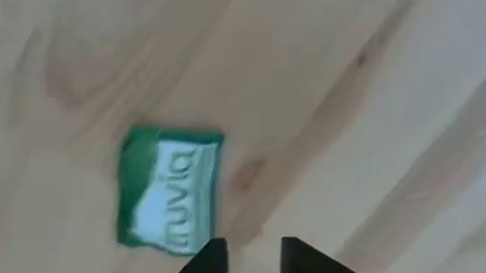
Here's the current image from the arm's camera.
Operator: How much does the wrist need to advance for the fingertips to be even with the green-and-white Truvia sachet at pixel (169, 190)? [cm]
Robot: 4.7 centimeters.
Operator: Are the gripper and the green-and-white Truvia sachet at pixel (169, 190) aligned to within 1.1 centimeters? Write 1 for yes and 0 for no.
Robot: 0
